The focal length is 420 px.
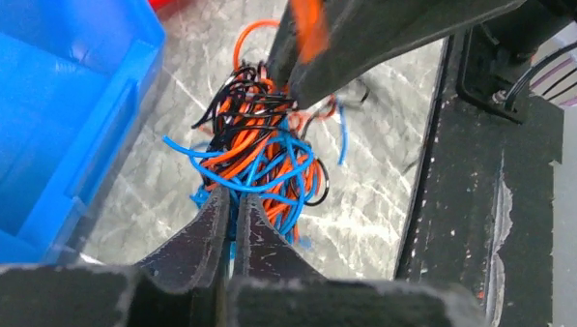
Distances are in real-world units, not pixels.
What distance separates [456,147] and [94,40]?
291 millimetres

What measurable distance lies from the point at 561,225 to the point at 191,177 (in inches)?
11.97

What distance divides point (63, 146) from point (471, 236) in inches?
11.73

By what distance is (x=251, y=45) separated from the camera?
33.3 centimetres

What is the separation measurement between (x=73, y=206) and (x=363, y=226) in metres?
0.19

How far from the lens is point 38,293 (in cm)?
3.2

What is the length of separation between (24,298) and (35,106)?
268mm

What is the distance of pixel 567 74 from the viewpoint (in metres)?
0.45

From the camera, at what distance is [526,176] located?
36.9cm

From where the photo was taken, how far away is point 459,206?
0.34 m

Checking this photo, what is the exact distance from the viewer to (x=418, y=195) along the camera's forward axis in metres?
0.33

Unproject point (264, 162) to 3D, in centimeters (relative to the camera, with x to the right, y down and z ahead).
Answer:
(-0.9, -0.1, 14.9)

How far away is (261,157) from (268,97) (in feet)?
0.07

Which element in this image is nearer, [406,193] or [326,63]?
[326,63]

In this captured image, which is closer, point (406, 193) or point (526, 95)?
point (406, 193)

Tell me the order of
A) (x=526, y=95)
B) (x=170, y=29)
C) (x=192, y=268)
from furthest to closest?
1. (x=526, y=95)
2. (x=170, y=29)
3. (x=192, y=268)

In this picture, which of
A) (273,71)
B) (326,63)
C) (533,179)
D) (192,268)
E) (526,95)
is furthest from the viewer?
(526,95)

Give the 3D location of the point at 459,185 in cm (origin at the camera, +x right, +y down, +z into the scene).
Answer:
(13.6, 1.7, 34.5)

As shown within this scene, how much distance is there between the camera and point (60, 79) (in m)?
0.27

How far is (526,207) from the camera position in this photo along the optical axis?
1.164 feet

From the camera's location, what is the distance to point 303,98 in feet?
0.41

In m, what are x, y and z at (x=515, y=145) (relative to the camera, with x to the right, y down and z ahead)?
(0.199, -0.016, 0.380)
